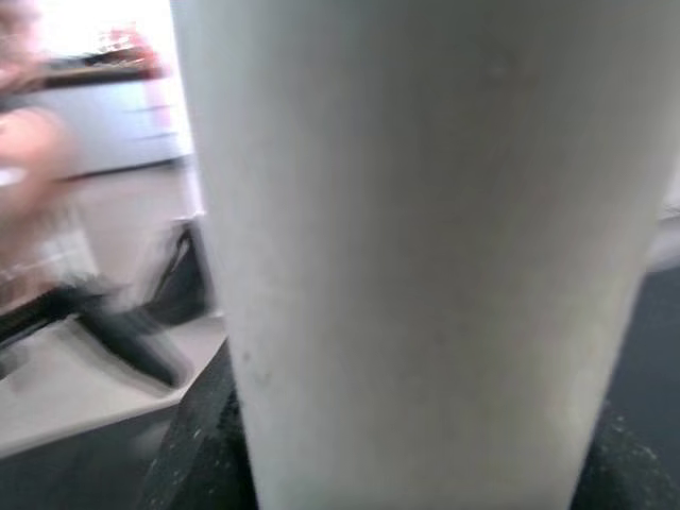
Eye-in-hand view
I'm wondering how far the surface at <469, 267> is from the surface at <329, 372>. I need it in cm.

2.2cm

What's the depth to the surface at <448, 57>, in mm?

That's 40mm.

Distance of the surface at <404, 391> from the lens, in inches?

Estimated at 2.2in.

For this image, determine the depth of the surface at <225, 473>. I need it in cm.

Close to 6.1cm.

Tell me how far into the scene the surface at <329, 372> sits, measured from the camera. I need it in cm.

Roughly 5.6cm from the viewpoint.

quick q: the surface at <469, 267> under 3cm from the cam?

no

